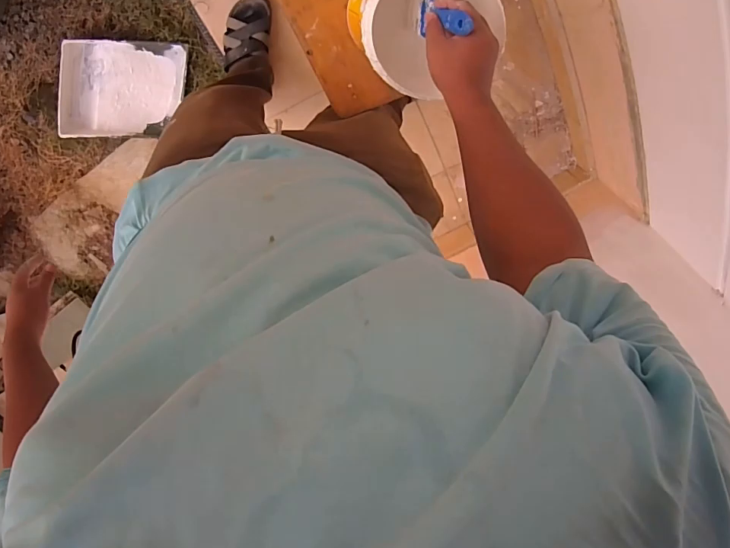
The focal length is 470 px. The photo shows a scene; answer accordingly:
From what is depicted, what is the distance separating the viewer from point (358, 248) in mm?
262

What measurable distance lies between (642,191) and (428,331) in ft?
3.820

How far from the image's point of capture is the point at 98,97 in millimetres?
1079

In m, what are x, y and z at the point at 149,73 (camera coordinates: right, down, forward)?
(-0.580, -0.531, 1.083)

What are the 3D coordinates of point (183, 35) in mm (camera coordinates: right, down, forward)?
(-472, -613, 1042)

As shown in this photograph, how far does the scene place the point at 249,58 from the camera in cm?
101.0

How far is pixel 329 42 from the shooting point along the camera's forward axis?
26.00 inches

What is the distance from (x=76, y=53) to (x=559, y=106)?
1405mm

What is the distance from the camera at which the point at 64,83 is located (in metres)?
0.990

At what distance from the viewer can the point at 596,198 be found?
1.306 m

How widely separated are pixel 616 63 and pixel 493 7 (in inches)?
22.52

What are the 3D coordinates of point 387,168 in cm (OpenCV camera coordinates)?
(2.9, -13.1, 57.4)

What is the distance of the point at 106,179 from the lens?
124.6 cm

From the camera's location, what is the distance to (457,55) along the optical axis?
1.475 ft

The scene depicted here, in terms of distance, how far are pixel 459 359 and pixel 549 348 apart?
0.044 meters

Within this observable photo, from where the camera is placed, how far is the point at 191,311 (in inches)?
8.57
